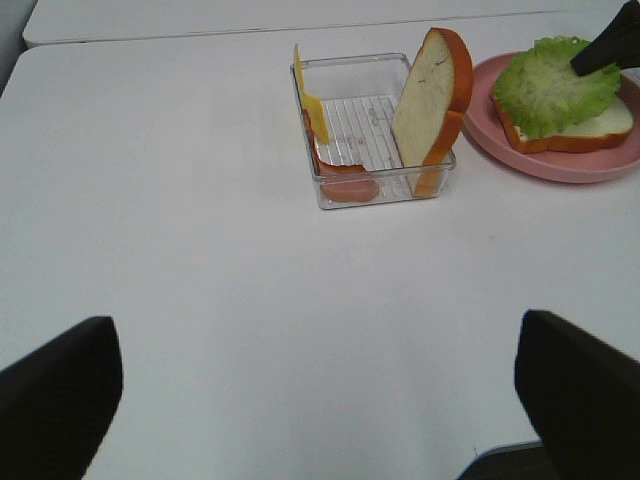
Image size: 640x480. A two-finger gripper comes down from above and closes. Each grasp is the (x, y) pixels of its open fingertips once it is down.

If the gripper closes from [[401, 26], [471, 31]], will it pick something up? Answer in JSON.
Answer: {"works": false, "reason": "misses"}

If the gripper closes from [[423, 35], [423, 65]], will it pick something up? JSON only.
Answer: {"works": false, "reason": "slips"}

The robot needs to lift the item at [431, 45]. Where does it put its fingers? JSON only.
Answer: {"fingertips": [[404, 71], [486, 77]]}

